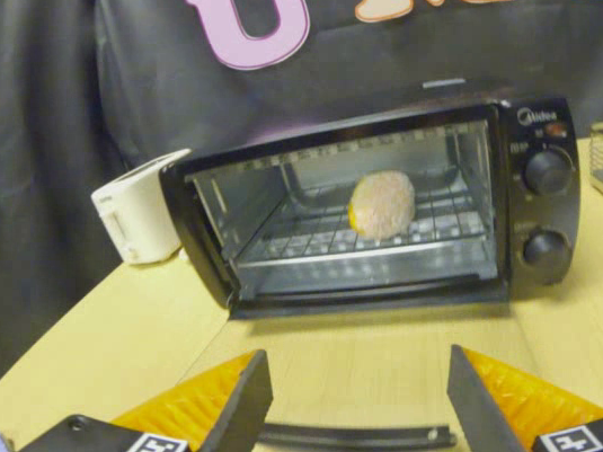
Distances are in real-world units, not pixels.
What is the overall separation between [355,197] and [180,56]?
75.2 cm

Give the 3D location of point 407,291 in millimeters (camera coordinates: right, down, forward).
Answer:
(91, 66, 308)

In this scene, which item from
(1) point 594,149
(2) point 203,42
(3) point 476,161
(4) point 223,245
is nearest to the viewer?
(3) point 476,161

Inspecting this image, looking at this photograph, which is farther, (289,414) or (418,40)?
(418,40)

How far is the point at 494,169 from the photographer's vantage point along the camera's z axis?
9.44 inches

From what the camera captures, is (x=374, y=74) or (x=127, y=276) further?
(x=374, y=74)

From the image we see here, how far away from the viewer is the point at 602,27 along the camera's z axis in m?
0.450

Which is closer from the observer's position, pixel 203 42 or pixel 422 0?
pixel 422 0

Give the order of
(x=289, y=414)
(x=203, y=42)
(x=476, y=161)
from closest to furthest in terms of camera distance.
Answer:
(x=289, y=414) < (x=476, y=161) < (x=203, y=42)

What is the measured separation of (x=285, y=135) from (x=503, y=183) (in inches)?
6.62

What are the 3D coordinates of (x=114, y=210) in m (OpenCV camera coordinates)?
(-0.318, -0.027, 0.566)

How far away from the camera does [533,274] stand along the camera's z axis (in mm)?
265

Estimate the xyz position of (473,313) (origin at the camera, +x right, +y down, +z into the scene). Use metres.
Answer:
(0.150, 0.092, 0.294)

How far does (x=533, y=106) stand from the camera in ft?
0.657

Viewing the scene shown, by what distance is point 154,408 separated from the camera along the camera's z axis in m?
0.099

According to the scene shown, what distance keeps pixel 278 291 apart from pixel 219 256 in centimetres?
7.0

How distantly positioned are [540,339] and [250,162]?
0.291 m

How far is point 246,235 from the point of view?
1.291 ft

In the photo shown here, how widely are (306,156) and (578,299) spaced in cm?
28.3

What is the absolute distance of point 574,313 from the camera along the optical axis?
0.248m

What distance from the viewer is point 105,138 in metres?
0.920

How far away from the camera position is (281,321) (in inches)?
14.44

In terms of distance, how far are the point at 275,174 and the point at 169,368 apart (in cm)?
30.3
